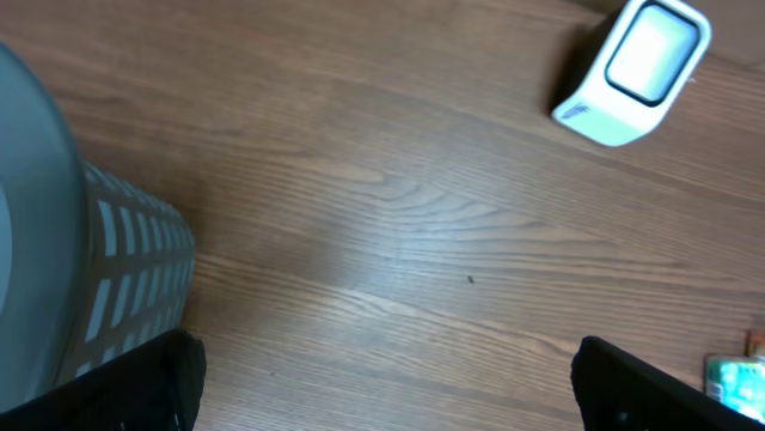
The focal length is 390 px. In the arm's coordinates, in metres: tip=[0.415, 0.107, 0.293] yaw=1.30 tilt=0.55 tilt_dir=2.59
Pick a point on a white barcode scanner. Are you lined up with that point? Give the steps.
White barcode scanner: pixel (641, 53)
Spot straight below the gripper: (333, 270)
Offset right in the image ~ 0.283 m
Offset up in the image ~ 0.211 m
Image right, in the arm's axes = (cos(yaw), sin(yaw)) = (cos(1.30), sin(1.30)) = (0.267, 0.964)
Image up, in the arm's axes = (-sin(yaw), cos(yaw)) = (-0.964, 0.267)
Move = offset right * image right + offset up * image up = 0.283 * (0.267, 0.964) + 0.211 * (-0.964, 0.267) = (-0.128, 0.329) m
Target = tip + move = (0.415, 0.107) + (-0.128, 0.329) = (0.287, 0.436) m
Length of the move = sqrt((-0.128)**2 + 0.329**2) = 0.353 m
Lined up (within 0.02 m)? 0.353 >= 0.02, so no
